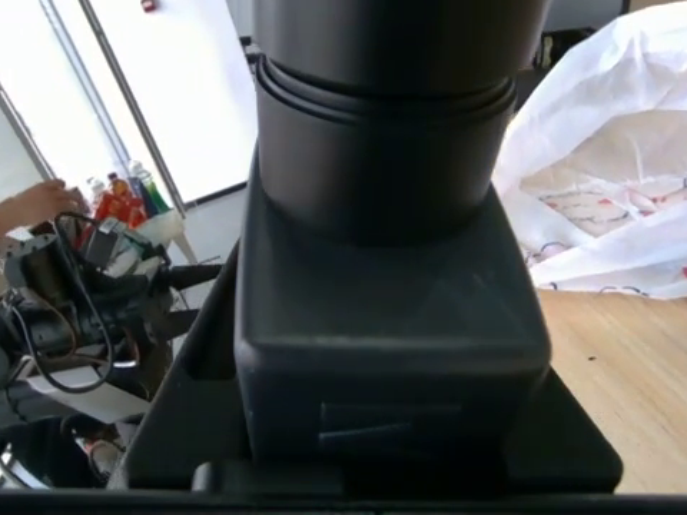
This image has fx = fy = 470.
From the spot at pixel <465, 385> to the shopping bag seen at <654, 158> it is 0.54 m.
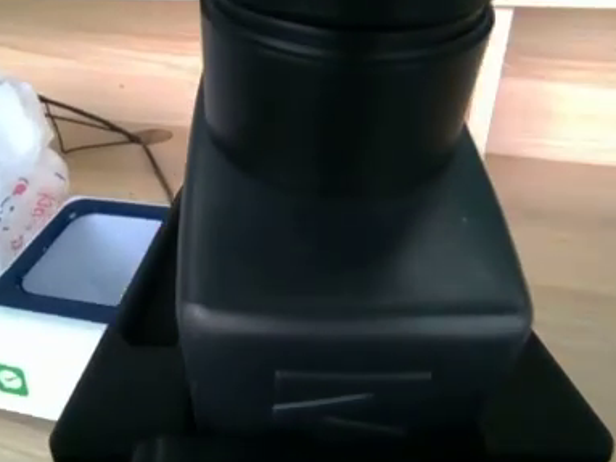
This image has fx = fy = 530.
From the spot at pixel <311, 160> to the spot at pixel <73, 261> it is 0.24 m.
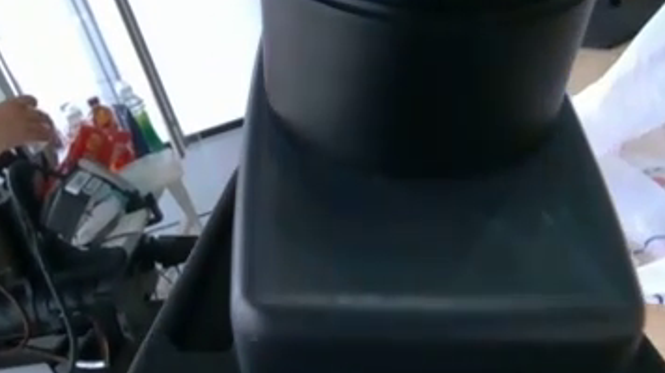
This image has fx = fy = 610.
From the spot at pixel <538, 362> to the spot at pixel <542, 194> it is 0.02 m.
